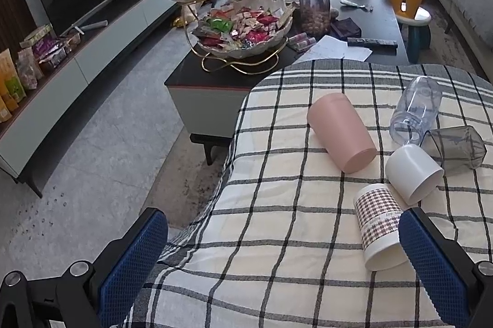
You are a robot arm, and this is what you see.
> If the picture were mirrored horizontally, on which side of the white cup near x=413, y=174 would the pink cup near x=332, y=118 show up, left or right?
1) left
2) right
2)
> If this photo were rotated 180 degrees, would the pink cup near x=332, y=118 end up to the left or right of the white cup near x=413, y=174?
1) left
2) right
2)
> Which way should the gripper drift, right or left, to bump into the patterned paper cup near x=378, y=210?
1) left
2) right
2)
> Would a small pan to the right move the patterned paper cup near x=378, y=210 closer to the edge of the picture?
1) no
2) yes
1)
